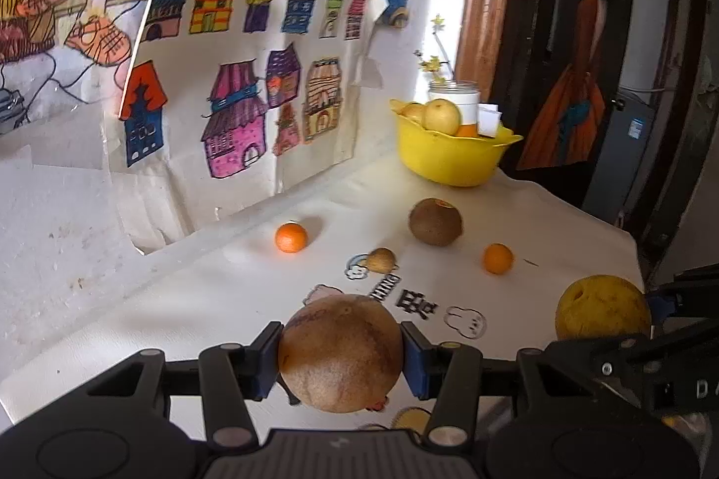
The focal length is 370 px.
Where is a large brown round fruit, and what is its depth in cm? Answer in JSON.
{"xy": [436, 222], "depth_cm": 40.0}
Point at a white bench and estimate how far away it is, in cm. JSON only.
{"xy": [218, 284], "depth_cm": 32.6}
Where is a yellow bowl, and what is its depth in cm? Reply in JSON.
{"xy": [453, 153], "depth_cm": 49.9}
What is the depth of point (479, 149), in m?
0.487
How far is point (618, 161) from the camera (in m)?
1.492
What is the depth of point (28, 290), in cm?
20.6
